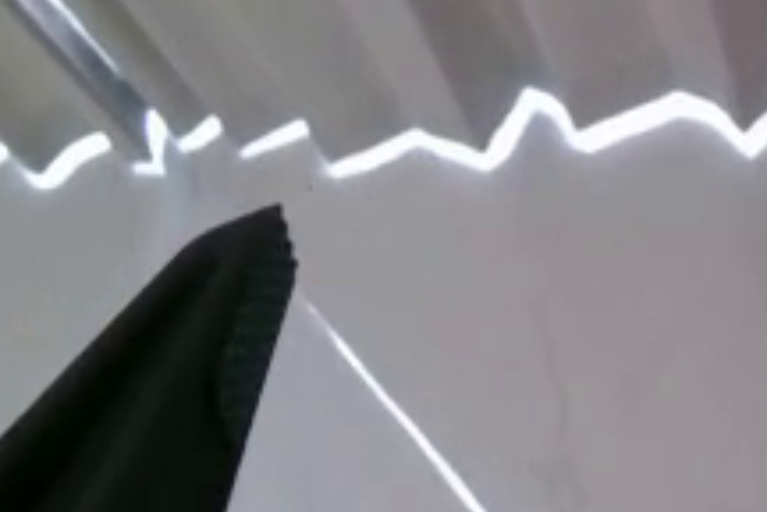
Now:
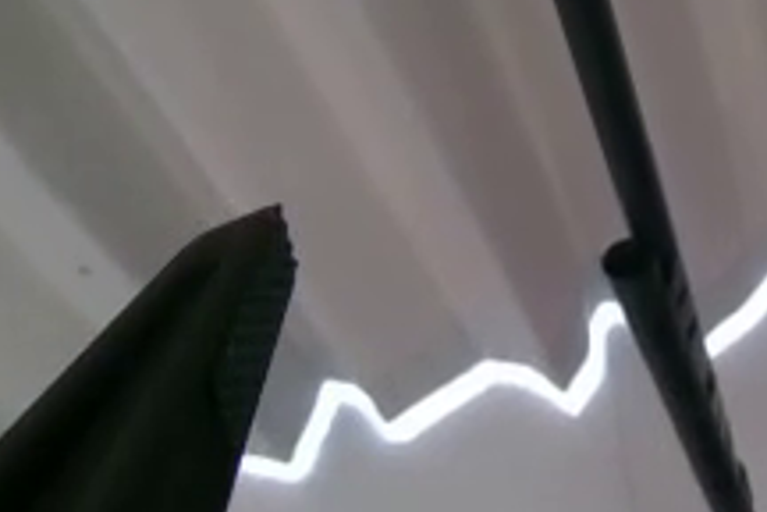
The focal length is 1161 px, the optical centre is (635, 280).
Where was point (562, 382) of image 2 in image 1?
[744, 124]
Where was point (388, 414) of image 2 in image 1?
[580, 124]
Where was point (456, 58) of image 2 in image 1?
out of view
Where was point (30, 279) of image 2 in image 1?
out of view
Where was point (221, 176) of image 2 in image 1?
out of view
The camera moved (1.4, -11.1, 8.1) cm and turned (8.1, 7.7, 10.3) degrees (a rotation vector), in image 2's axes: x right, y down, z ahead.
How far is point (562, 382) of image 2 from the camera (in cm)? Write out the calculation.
Same point in image 1: (744, 124)
Lens distortion: small
With the camera's turn undone = (744, 124) rotated by (-8.1, -7.7, -10.3) degrees = (573, 286)
Disparity in y = 286 - 382 = -96 px
Pixels from centre = 286 - 280 = 6 px
Depth = (focal length * move down - pixels from centre * move ahead) / disparity = (1161 * (-11.1) - 6 * 8.1) / (-96) = (-12887.1 - 48.6) / (-96) = -12935.7 / (-96) = 134.7 cm
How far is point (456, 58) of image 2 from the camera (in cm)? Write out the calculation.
Same point in image 1: out of view, so can't triangulate
Depth by eye: about 111.4 cm
